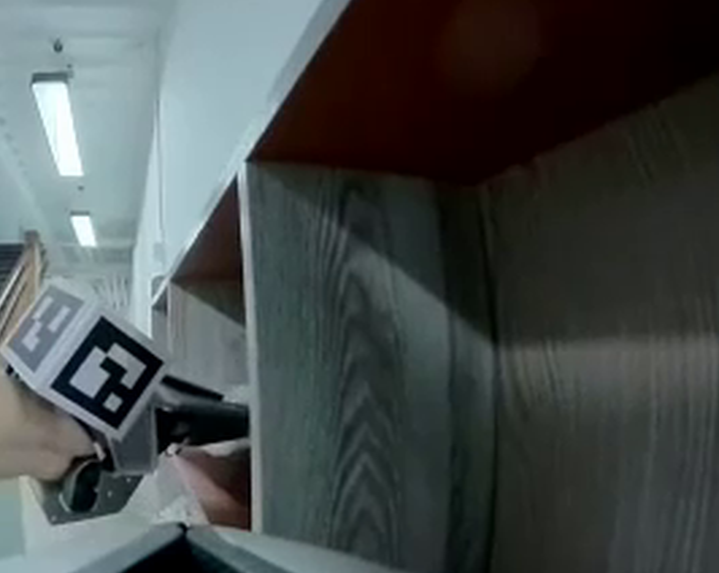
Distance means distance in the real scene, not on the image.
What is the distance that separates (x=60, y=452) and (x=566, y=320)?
11.44 inches

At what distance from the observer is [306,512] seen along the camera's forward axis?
0.526 ft

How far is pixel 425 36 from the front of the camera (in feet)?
0.37

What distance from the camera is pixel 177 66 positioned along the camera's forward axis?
125.0 cm

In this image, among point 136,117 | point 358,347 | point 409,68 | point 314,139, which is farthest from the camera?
point 136,117

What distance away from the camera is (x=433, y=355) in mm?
206

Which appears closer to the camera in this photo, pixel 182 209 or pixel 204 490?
pixel 204 490

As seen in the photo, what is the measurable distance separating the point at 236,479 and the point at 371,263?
24.1cm

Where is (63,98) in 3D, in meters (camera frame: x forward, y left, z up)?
(1.517, 1.354, 0.976)

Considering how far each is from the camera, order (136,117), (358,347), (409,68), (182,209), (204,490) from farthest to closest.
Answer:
(136,117) → (182,209) → (204,490) → (358,347) → (409,68)

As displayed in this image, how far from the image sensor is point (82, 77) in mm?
1831

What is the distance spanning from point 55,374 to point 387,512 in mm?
181

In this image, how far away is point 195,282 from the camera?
434 millimetres

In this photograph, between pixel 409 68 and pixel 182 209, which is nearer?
pixel 409 68

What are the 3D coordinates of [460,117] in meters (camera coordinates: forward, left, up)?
(0.161, -0.041, 0.064)

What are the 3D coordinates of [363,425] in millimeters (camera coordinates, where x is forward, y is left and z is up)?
(180, -4, -61)

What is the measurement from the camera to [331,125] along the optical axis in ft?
0.50

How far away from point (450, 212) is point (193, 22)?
3.688ft

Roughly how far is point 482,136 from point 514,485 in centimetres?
16.4

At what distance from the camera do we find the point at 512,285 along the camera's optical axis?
0.701 feet

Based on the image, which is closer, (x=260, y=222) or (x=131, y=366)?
(x=260, y=222)

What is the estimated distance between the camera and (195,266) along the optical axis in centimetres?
36.6
